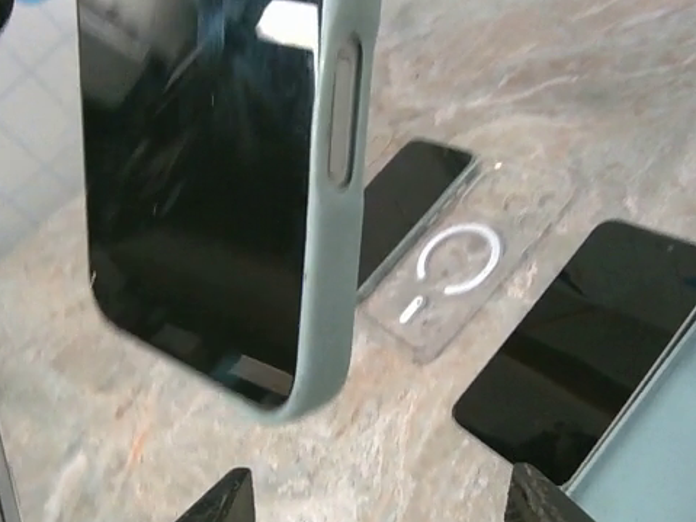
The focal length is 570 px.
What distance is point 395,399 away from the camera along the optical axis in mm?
317

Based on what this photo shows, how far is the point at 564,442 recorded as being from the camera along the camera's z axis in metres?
0.250

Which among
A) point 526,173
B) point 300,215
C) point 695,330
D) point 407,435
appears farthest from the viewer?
point 526,173

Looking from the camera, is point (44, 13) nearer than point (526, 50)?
No

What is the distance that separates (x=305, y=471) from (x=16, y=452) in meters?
0.275

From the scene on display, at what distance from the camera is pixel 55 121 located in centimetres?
73.9

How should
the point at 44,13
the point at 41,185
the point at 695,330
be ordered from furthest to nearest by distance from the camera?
1. the point at 41,185
2. the point at 44,13
3. the point at 695,330

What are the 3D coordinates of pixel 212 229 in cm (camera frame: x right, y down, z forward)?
(-2.5, -0.6, 10.5)

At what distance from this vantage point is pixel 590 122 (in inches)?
15.10

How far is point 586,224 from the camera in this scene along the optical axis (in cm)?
33.1

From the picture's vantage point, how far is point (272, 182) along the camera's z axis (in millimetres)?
91

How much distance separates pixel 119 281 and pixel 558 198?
0.293 metres

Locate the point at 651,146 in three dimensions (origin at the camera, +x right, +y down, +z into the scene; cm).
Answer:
(18.8, -7.1, 34.6)

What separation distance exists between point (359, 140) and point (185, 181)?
42mm

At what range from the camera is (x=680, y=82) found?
14.50 inches

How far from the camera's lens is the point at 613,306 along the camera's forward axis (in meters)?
0.280

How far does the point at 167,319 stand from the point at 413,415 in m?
0.214

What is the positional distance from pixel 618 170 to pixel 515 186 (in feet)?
0.210

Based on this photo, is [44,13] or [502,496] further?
[44,13]

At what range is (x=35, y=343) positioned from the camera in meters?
0.540

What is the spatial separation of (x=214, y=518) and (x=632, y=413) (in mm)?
226

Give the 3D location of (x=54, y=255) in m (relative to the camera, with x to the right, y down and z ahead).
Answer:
(-0.325, -0.006, 0.641)

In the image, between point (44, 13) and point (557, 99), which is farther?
point (44, 13)
